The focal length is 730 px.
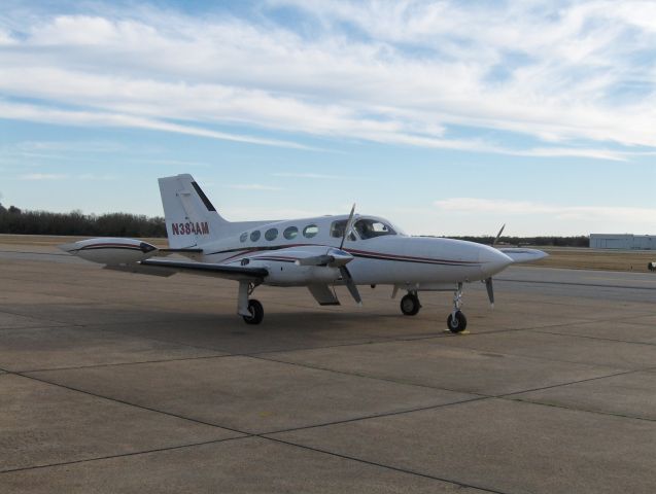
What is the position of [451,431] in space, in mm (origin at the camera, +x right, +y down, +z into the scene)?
(1269, 1899, 7527)

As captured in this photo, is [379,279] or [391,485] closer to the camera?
[391,485]

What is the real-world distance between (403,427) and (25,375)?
217 inches

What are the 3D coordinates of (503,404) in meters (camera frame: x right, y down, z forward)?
(2.12, 1.91, 8.86)

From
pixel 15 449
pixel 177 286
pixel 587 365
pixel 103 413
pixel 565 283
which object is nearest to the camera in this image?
pixel 15 449

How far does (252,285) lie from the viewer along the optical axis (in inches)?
648

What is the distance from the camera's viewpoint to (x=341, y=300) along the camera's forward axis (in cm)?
2272

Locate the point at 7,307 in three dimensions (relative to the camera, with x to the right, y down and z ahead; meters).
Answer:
(-8.11, 1.52, 18.55)

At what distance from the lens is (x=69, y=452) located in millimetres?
6535

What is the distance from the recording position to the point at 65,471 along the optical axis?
601cm

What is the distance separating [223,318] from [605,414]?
10.8 metres

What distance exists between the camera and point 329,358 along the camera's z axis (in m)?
12.1

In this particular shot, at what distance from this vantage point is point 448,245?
15766 millimetres

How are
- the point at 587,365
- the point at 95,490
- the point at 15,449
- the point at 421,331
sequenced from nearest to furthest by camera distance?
1. the point at 95,490
2. the point at 15,449
3. the point at 587,365
4. the point at 421,331

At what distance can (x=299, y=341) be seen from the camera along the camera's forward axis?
555 inches

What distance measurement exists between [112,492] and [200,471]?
78 centimetres

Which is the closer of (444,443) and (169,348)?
(444,443)

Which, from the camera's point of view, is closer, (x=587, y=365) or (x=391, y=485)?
(x=391, y=485)

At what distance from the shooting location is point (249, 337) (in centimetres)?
1453

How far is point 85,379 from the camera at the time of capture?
32.4 ft

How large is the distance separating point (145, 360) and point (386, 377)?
12.5 feet

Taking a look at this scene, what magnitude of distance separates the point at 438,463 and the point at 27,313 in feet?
44.6

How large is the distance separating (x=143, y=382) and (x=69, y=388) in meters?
0.96
